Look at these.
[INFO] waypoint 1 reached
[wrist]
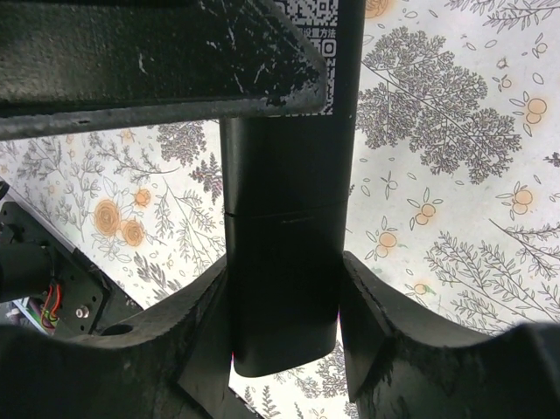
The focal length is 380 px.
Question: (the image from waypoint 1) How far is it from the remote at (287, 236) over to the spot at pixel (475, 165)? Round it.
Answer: roughly 20 cm

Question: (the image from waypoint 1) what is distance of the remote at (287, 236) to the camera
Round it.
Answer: roughly 11 cm

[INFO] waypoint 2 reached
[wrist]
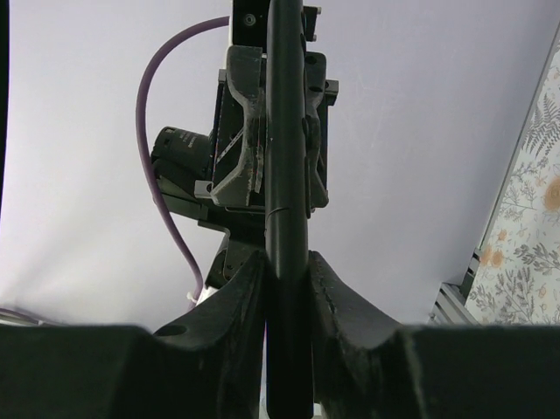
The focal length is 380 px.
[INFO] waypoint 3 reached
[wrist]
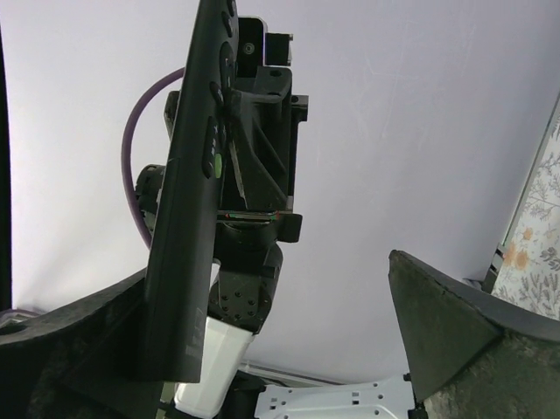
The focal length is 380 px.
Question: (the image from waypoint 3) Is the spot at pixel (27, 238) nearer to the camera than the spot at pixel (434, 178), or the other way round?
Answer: the spot at pixel (434, 178)

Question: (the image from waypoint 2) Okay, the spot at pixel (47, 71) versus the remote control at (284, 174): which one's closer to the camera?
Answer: the remote control at (284, 174)

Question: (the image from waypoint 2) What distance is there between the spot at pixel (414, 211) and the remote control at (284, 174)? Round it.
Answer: roughly 66 cm

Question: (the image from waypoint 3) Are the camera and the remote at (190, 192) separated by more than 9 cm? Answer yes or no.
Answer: yes

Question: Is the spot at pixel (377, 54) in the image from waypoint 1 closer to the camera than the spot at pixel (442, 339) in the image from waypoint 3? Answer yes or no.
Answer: no

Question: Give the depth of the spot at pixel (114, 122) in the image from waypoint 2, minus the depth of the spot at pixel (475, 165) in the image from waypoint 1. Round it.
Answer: 47 cm

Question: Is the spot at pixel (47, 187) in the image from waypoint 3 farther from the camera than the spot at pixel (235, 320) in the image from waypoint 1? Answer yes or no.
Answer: yes

